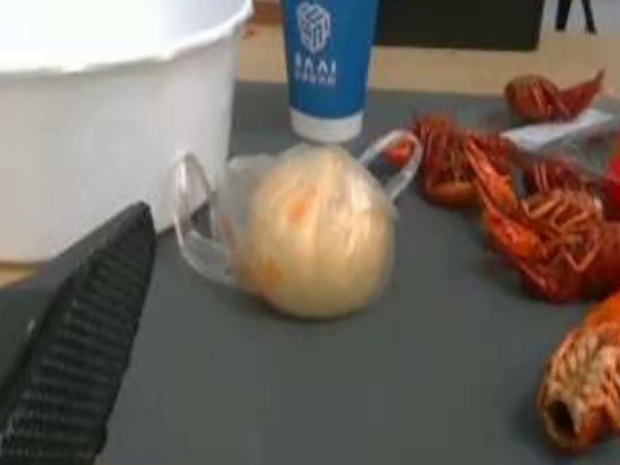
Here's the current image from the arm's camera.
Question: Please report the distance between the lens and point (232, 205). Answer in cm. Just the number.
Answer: 34.7

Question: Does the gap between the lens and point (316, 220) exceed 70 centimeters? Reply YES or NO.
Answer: NO

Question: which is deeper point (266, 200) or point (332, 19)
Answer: point (332, 19)

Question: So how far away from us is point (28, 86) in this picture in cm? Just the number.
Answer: 31.5

